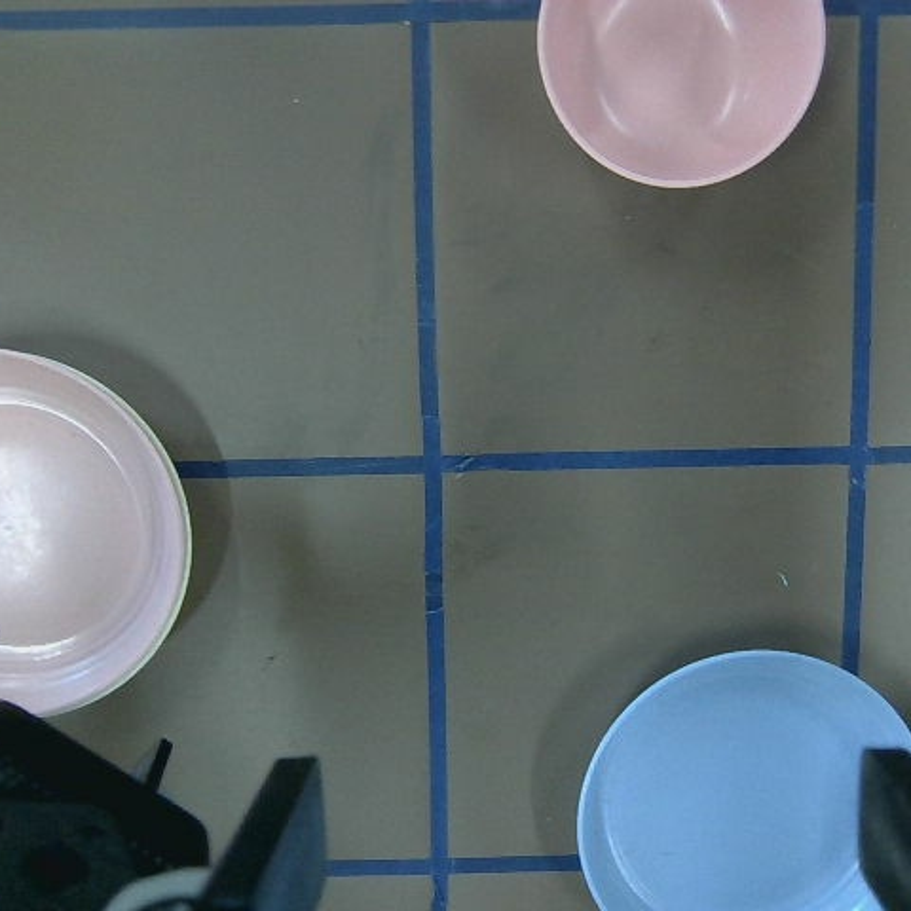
(1) how much do we translate the arm in the plane normal to the approach direction to target the blue plate at (720,786)
A rough figure will do.
Solution: 0.10 metres to the right and 0.17 metres down
(2) Estimate depth: the pink plate at (50,532). A rough figure will do.
Solution: 0.49 metres
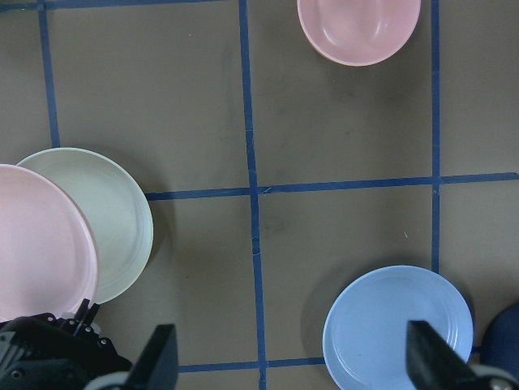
(3) how much do we translate the arm in the plane normal to the approach direction to target the pink plate at (358,32)
A rough figure will do.
Solution: 0.11 metres to the right and 0.23 metres up
(4) Estimate depth: the blue plate at (370,314). A rough figure will do.
Solution: 0.51 metres
